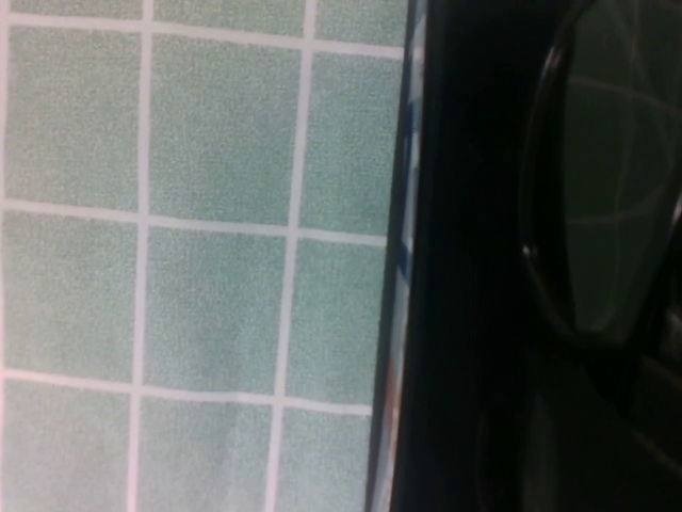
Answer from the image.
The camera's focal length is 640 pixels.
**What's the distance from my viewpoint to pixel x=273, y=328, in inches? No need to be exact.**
7 in from the camera.

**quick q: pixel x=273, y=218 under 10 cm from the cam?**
No

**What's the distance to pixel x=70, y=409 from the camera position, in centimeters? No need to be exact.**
I'd estimate 20 cm.

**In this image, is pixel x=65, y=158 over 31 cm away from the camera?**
No

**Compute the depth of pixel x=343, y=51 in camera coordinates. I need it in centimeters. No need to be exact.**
Somewhere near 18 cm.

